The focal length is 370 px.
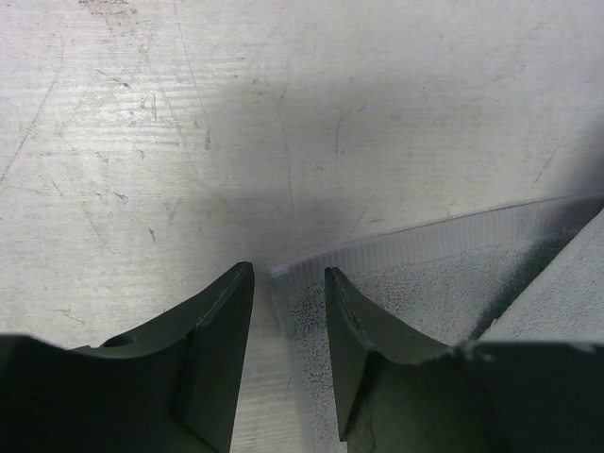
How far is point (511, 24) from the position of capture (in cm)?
14.5

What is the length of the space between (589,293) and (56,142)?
225 millimetres

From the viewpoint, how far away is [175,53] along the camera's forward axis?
12.9 centimetres

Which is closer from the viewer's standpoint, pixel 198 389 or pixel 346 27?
pixel 198 389

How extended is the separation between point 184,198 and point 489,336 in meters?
0.147

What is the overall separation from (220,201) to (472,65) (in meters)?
0.114

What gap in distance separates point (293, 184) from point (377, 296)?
64mm

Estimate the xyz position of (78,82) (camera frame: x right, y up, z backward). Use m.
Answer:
(-0.076, 0.051, -0.126)

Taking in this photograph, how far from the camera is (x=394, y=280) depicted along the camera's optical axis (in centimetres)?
16.6

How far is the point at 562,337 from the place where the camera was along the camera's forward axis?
0.567 ft

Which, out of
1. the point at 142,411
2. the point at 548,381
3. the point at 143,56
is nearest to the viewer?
the point at 548,381

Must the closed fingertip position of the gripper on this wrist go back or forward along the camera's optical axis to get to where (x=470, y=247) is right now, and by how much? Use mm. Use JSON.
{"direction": "forward", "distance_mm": 19}

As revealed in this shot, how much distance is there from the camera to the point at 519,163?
0.529 feet

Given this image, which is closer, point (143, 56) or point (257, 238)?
point (143, 56)

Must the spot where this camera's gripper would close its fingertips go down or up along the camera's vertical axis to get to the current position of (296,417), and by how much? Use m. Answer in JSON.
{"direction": "down", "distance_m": 0.072}

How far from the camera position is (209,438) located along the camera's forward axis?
8.7cm

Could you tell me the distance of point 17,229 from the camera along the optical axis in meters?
0.135

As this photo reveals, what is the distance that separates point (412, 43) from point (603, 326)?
16.2 cm

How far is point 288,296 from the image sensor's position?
0.159 metres

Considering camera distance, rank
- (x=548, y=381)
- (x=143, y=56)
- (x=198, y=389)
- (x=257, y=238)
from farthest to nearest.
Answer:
(x=257, y=238) → (x=143, y=56) → (x=198, y=389) → (x=548, y=381)

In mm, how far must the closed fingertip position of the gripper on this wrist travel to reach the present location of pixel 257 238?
19

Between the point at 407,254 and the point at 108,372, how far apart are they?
0.139 metres

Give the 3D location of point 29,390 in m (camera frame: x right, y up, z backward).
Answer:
(-0.026, -0.015, -0.035)

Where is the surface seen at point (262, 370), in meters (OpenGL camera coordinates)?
(-0.017, -0.063, -0.166)

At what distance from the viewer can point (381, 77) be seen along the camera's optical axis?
14.2 cm

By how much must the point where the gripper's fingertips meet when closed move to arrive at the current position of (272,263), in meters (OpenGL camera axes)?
(-0.007, 0.003, -0.005)

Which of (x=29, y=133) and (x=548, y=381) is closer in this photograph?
(x=548, y=381)
